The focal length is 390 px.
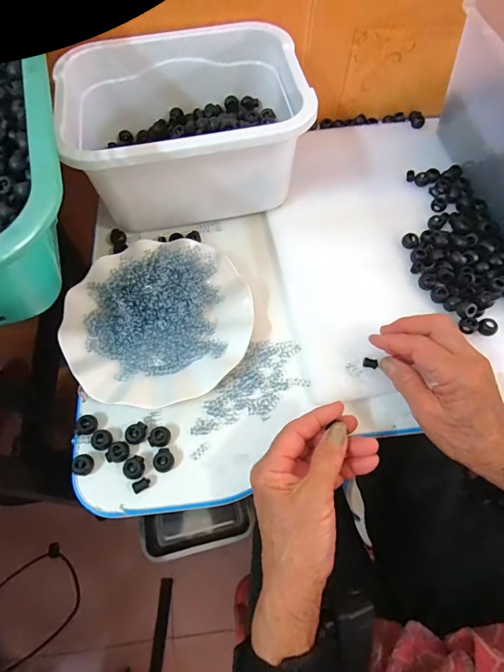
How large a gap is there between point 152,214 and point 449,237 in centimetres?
33.4

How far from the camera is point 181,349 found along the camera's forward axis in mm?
378

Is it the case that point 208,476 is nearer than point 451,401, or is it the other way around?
point 451,401

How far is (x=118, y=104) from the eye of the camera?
18.53 inches

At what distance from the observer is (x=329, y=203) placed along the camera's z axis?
484 mm

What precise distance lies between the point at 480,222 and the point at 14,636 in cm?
116.1

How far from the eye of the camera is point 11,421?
47.2cm

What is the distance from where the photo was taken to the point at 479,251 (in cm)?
42.3

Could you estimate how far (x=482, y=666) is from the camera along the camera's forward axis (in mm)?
301

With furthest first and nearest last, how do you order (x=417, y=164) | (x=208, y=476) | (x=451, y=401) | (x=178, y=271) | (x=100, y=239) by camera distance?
(x=417, y=164) → (x=100, y=239) → (x=178, y=271) → (x=208, y=476) → (x=451, y=401)

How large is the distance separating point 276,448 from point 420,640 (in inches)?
8.89

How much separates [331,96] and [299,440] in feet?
1.56

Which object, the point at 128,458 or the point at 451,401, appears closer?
the point at 451,401

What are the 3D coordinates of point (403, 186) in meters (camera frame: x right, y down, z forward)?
(0.192, -0.190, 0.492)

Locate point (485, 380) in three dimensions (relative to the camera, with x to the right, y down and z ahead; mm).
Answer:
(181, 34, 301)

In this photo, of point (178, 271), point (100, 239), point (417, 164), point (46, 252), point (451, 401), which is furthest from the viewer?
point (417, 164)

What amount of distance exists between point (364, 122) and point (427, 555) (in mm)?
564

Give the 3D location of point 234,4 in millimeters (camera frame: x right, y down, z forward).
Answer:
(-20, -380, 445)

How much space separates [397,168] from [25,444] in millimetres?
589

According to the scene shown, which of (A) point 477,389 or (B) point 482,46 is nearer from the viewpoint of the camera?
(A) point 477,389

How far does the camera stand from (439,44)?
48.5cm

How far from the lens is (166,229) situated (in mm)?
446

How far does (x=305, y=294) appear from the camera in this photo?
1.401 feet
